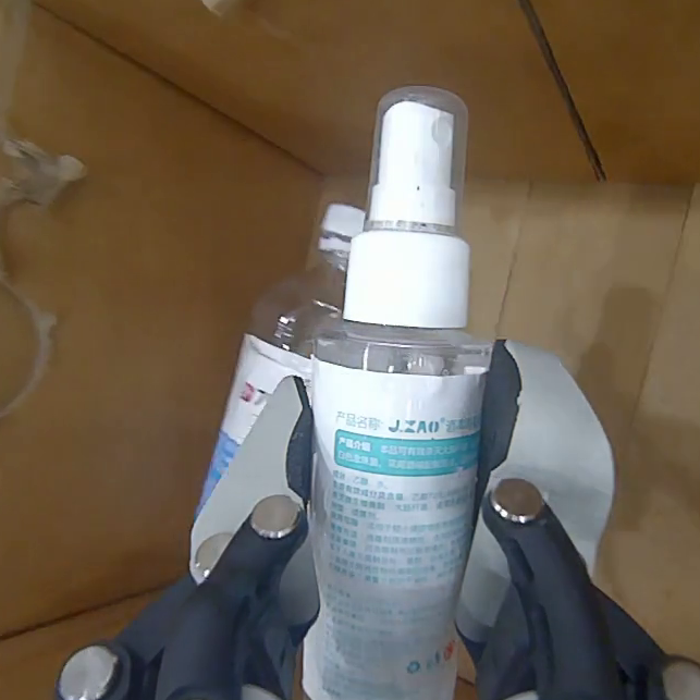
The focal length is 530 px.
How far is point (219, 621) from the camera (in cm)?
6.9
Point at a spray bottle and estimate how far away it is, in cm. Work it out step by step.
Location: (405, 268)
Edge pixels: (312, 400), (479, 417)
Size in the image = √((479 - 312)² + (417 - 400)²) = 168 px
Physical size ≈ 3.4 cm
Depth = focal length × physical size / size in the image = 530 × 3.4 / 168 = 10.7 cm
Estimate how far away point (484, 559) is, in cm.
8.3
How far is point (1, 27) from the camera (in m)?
0.152
